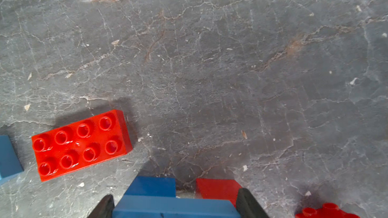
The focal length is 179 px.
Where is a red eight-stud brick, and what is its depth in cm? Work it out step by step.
Location: (82, 143)
Edge pixels: (74, 122), (88, 166)
Size in the image = √((88 - 74)² + (166 - 122)²) = 46 px
True size ≈ 3.1 cm
Depth = focal length · true size / size in the image = 179 · 3.1 / 46 = 12.1 cm
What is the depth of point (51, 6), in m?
0.156
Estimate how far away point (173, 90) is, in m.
0.149
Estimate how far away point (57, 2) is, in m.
0.156
